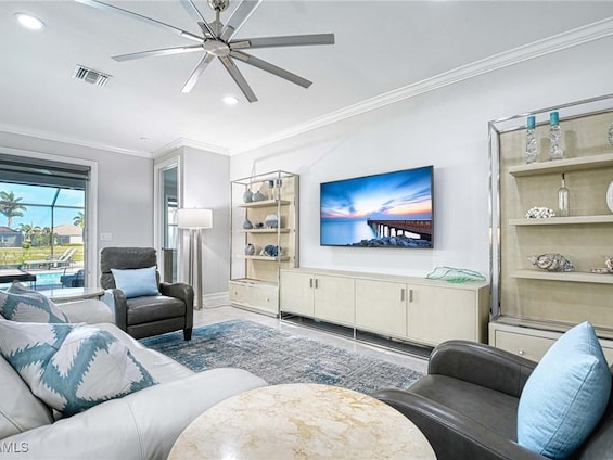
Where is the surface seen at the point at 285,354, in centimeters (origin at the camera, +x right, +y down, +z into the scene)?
(-19, 116, 301)

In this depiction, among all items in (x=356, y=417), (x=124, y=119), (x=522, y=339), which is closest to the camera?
(x=356, y=417)

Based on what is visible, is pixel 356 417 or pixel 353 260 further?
pixel 353 260

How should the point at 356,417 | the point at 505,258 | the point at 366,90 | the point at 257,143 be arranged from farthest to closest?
the point at 257,143 > the point at 366,90 > the point at 505,258 > the point at 356,417

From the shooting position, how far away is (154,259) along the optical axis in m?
3.80

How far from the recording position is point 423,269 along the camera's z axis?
335 cm

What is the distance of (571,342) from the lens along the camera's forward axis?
108 centimetres

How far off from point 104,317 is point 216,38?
2.13m

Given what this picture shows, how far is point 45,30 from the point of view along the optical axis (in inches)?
95.6

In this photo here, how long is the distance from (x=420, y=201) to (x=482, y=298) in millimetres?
1094

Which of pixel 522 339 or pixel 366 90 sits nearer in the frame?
pixel 522 339

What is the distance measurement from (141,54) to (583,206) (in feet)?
10.8

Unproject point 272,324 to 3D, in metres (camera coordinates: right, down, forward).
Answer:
(-0.42, 1.18, 4.01)

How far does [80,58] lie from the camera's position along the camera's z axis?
2.80 meters

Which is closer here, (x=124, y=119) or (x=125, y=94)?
(x=125, y=94)

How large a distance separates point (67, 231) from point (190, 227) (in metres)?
2.11

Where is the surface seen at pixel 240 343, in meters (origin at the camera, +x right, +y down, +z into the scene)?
(-0.68, 1.16, 3.30)

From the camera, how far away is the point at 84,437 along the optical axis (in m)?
0.77

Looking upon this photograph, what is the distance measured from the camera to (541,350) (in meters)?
2.29

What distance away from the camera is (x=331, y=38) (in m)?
1.87

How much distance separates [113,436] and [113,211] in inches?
216

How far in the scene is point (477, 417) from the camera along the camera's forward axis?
1.25m

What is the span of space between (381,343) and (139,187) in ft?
16.1
